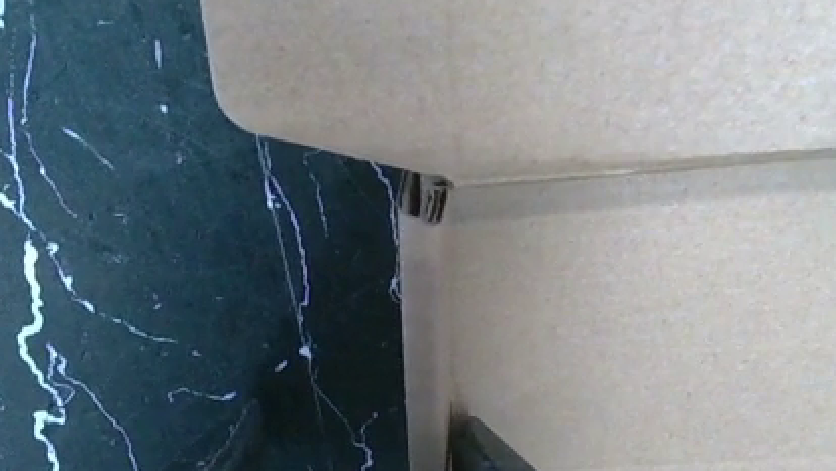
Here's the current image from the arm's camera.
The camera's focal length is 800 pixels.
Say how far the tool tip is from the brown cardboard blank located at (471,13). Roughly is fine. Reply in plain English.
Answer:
That's about 77 millimeters.
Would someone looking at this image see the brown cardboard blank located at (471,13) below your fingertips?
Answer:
No.
